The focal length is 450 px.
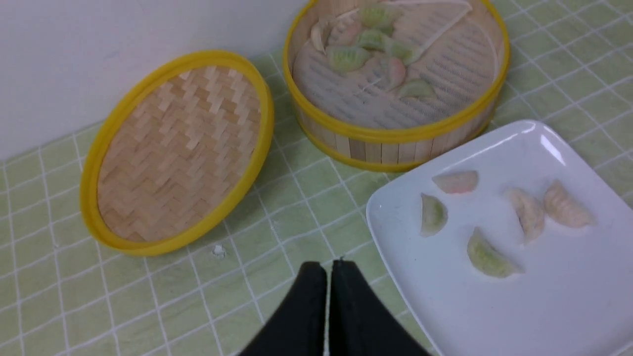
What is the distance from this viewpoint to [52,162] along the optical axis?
1.943 ft

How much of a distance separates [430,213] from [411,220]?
0.022 metres

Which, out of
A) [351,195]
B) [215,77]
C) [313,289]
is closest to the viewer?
[313,289]

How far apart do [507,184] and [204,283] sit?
34.4 cm

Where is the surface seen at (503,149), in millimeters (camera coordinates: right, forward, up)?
(208, 503, 38)

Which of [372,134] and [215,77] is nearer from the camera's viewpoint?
[372,134]

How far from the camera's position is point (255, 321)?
0.452m

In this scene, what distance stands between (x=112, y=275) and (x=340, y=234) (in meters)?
0.259

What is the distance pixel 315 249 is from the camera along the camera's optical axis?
482 millimetres

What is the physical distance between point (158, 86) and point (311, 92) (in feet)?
0.697

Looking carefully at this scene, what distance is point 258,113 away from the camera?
19.53 inches

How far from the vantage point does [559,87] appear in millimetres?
546

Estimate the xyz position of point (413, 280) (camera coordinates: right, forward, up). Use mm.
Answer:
(95, 447, -97)

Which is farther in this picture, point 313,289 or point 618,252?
point 618,252

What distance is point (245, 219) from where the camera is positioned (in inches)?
20.18

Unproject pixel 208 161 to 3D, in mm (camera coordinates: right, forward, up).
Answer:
(-128, 521, 26)

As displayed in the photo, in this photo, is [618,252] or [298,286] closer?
[298,286]

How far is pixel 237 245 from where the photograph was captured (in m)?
0.497

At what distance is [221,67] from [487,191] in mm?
348

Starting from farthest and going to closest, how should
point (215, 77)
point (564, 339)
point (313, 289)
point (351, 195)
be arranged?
point (215, 77) > point (351, 195) > point (564, 339) > point (313, 289)

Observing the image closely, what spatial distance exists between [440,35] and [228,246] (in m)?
0.369

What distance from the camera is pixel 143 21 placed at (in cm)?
53.4

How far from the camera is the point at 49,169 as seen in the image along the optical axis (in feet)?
1.926
